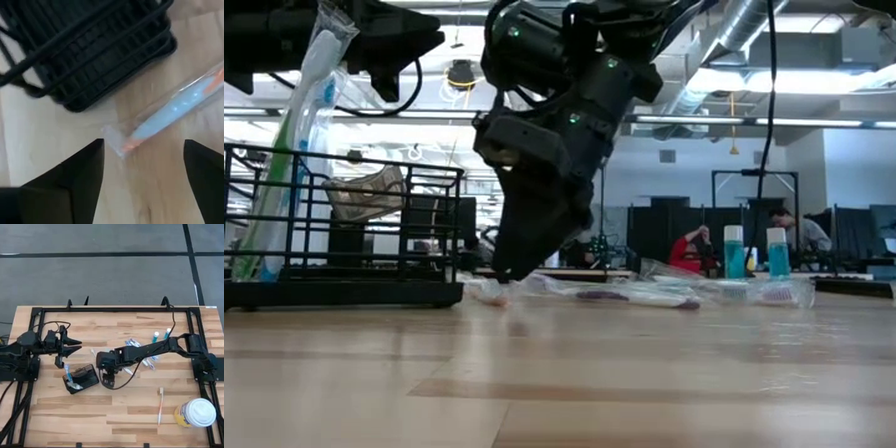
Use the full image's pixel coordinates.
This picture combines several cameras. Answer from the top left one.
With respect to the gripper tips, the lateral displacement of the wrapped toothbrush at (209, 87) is 4.3 cm to the right.
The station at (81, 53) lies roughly 7.2 cm from the fingertips.
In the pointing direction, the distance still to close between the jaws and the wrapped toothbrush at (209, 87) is 3.0 cm.
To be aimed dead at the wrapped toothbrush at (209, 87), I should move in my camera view up.
